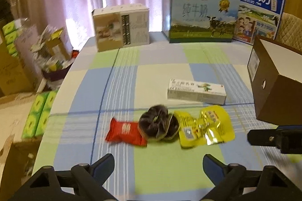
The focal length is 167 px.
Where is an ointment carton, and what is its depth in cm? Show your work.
Pixel: (197, 91)
Edges: (167, 88), (226, 95)
Size in the image = sqrt((226 - 167)^2 + (95 - 88)^2) = 59 px
True size: about 12.6 cm
Depth = focal length * true size / size in the image = 167 * 12.6 / 59 = 35.7 cm
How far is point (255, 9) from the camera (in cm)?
48.5
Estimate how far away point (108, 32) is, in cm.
46.6
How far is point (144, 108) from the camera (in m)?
0.336
